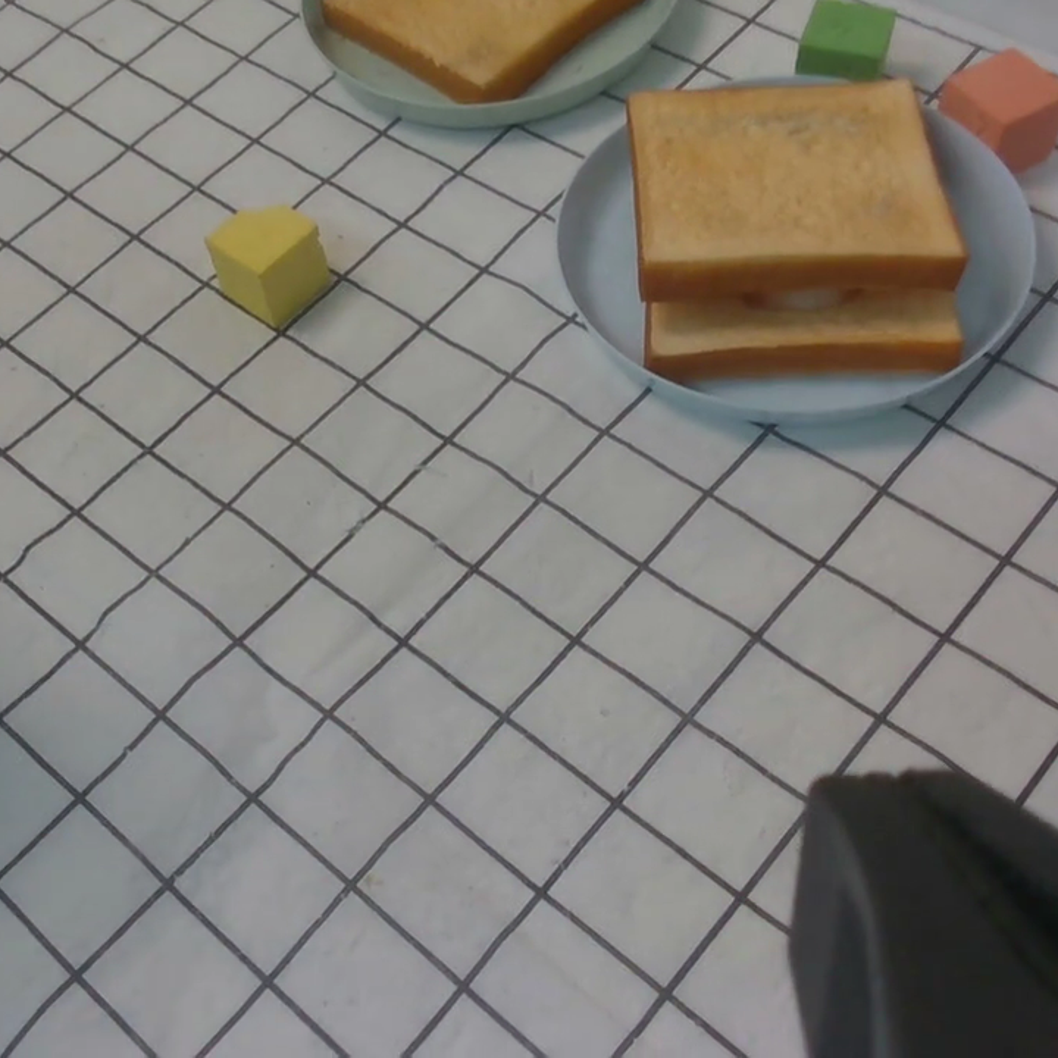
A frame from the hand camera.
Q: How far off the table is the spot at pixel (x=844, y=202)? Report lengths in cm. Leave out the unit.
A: 5
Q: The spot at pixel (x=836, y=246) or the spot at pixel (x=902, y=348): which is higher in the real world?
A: spot at pixel (x=836, y=246)
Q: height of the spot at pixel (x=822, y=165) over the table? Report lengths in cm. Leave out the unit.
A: 4
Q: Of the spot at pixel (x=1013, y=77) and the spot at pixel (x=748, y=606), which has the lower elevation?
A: spot at pixel (x=748, y=606)
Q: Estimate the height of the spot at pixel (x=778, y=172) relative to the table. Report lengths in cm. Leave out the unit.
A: 4
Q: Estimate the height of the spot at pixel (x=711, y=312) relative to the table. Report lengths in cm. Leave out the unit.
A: 2
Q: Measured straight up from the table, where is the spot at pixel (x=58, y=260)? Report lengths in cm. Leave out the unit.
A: 0
